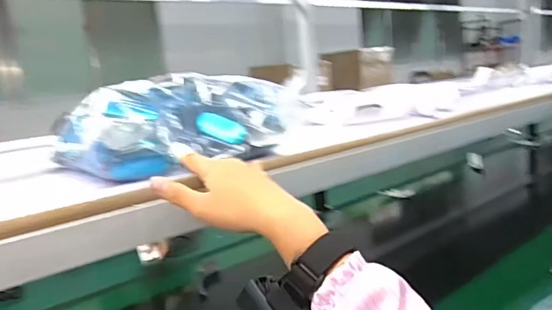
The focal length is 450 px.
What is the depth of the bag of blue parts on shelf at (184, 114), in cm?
55.4
